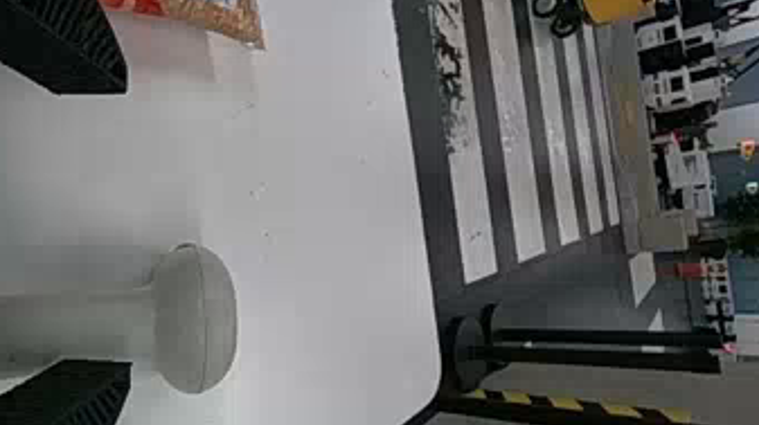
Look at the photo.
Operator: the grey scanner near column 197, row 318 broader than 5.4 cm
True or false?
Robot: false
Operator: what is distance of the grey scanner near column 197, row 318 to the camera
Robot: about 19.6 cm
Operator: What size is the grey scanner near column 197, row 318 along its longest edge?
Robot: about 6.3 cm
